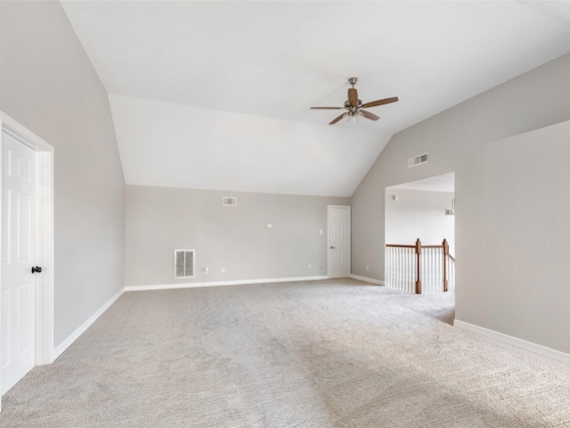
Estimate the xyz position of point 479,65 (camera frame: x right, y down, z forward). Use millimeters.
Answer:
(2687, -2046, 3945)

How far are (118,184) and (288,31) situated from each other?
4.77m

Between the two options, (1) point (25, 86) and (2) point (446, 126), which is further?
(2) point (446, 126)

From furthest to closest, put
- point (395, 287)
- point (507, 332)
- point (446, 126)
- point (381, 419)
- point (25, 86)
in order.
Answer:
point (395, 287) > point (446, 126) > point (507, 332) > point (25, 86) > point (381, 419)

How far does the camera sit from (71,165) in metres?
3.52

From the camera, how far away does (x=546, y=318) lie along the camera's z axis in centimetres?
323

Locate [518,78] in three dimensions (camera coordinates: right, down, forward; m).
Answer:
(3.48, -2.01, 4.24)

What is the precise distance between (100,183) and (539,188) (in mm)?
6090

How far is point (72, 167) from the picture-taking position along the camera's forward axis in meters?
3.55

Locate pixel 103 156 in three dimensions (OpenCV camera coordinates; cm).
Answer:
(-300, -94, 488)

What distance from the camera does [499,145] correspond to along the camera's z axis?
3.77m

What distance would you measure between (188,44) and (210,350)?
12.0ft

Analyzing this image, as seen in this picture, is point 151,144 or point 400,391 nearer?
point 400,391

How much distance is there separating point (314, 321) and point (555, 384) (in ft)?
9.04

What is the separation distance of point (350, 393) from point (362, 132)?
18.6 ft

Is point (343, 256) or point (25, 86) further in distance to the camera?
point (343, 256)

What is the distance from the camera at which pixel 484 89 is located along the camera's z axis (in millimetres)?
4670

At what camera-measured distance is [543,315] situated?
3256mm

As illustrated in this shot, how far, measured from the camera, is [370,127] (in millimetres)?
6511

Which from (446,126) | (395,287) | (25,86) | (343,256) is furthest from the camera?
(343,256)

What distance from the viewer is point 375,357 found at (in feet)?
10.3

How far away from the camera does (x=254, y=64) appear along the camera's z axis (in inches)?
156

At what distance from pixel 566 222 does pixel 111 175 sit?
6773mm
